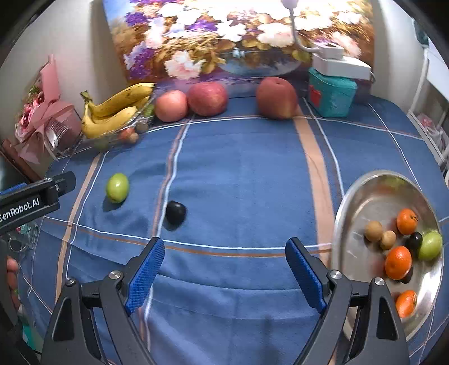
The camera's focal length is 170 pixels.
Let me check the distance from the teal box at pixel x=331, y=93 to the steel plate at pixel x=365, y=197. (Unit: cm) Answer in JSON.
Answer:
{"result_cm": 18.5}
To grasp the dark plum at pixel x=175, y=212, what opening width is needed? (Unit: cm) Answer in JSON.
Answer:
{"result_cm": 2.5}
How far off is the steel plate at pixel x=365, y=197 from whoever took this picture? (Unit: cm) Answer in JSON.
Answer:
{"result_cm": 16.4}
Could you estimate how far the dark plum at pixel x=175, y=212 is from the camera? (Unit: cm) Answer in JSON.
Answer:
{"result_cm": 19.7}
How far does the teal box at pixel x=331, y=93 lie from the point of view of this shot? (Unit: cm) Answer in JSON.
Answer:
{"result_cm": 21.9}
